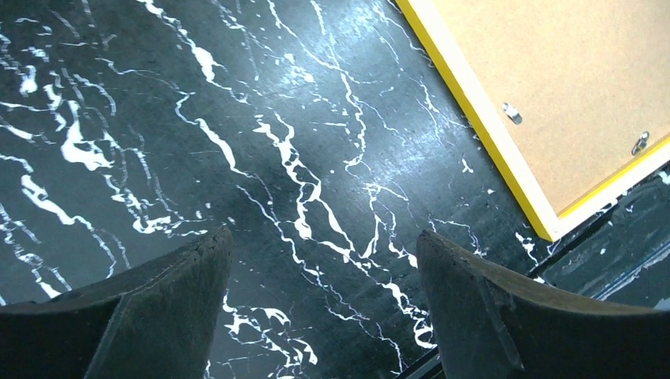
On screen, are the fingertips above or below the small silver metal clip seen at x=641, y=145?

below

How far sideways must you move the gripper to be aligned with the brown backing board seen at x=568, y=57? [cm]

21.2 cm to the right

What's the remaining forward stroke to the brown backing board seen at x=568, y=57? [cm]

about 19.8 cm

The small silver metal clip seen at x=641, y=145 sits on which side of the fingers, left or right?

right

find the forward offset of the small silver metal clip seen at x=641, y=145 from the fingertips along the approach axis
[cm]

about 15.5 cm

